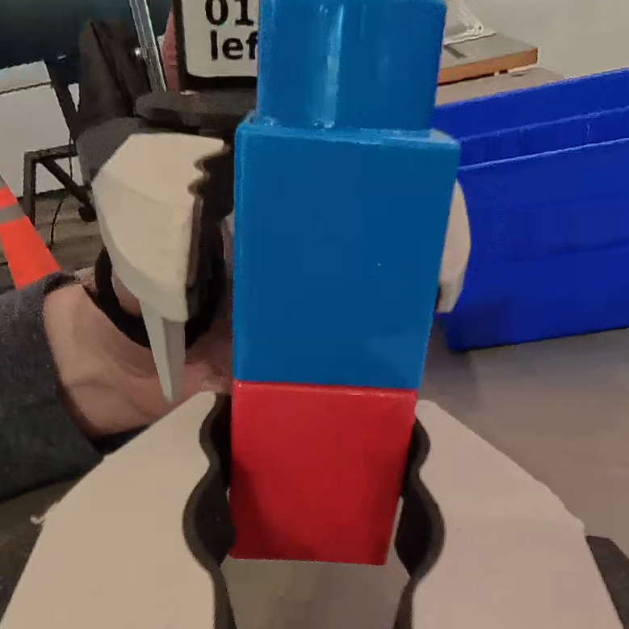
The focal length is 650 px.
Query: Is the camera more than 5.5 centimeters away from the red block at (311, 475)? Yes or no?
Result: Yes.
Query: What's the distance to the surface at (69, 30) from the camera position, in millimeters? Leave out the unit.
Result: 3710
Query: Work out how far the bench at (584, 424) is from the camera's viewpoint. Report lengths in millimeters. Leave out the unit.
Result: 298
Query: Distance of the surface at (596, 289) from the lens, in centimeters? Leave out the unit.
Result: 36.3
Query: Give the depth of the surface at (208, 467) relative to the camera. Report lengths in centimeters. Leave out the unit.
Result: 10.0
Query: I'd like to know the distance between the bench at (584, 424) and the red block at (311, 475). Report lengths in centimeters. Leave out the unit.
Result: 22.5
